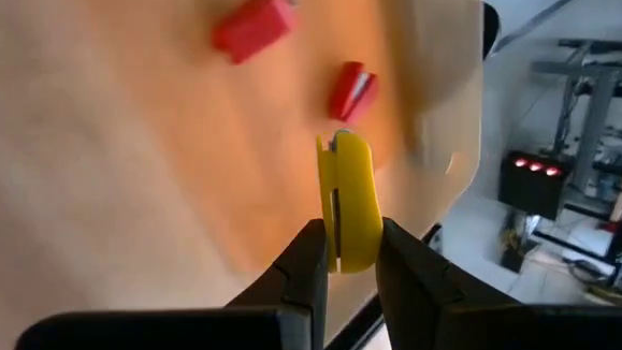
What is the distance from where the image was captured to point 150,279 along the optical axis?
0.194 metres

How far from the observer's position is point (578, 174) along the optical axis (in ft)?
7.181

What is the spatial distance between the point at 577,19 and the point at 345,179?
3.095 meters

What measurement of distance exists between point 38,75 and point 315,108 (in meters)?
0.145

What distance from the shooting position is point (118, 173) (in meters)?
0.164

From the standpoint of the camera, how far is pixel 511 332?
0.040 m

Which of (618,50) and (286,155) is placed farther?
(618,50)

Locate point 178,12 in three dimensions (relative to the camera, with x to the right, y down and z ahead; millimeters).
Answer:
(-59, -73, 157)

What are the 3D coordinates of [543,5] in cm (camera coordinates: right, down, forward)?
(145.0, -105.7, 210.6)

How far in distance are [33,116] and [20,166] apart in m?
0.021

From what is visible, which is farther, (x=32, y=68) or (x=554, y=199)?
(x=554, y=199)

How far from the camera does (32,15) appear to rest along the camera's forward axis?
127mm

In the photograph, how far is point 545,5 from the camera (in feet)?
6.981

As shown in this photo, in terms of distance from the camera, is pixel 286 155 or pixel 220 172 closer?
pixel 220 172

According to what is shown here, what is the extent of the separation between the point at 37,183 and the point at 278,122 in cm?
12.1

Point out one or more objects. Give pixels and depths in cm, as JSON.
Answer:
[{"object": "small yellow stapler", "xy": [349, 204], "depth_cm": 9.4}]

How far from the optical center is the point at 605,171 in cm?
217.2

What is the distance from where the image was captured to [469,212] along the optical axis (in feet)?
7.138
